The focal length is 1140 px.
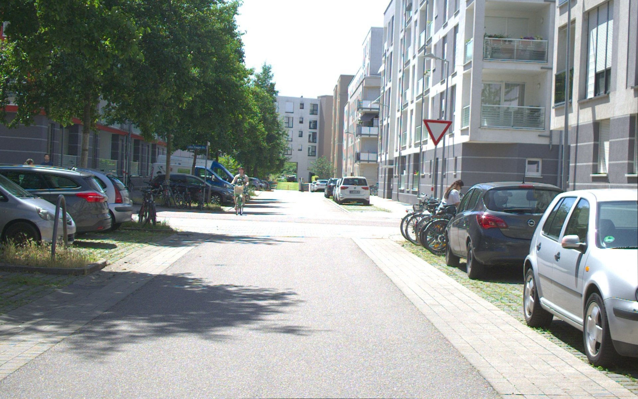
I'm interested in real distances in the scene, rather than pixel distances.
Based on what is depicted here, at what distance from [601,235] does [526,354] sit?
122cm

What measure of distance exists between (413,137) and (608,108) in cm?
5049

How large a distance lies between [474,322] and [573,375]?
3259mm

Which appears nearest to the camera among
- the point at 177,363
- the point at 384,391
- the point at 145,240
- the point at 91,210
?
the point at 384,391

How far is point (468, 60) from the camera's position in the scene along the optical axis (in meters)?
51.5

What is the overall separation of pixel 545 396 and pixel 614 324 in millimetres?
1361

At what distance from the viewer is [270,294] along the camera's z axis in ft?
47.3

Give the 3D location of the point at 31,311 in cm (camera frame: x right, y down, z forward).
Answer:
(-311, 126, 1242)

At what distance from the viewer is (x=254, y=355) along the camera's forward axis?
936 centimetres

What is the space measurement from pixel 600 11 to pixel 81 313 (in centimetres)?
2033

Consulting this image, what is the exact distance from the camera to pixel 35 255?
672 inches

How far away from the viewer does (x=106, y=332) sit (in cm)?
1064

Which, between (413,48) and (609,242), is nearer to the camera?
(609,242)

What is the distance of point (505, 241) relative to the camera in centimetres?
1682

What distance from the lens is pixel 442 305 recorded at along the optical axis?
13.4 meters

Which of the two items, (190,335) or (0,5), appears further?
(0,5)

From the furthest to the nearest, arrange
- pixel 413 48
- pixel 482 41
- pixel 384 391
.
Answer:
pixel 413 48, pixel 482 41, pixel 384 391

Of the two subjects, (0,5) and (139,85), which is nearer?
(0,5)

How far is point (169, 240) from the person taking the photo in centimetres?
2526

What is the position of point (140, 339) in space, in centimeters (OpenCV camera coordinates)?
(-160, 130, 1033)

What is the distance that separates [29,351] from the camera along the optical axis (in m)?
9.47

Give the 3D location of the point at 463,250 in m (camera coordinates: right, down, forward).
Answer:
(2.49, 0.93, 19.39)

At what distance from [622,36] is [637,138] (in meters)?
3.07
